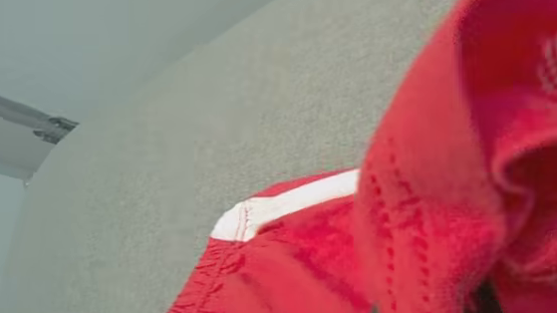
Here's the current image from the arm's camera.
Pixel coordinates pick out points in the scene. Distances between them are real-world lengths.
I'd like to know the distance between the point at [112, 208] and the point at [31, 141]. Round it. Reply in plain English.
Best guess: 77 centimeters.

Can you tell how far the point at [46, 311] is from the camera? Round it. Reply in plain English.
The depth is 44 centimeters.

Please report the distance between the lens and the point at [162, 171]. Round it. Reply in plain English.
Approximately 37 centimeters.

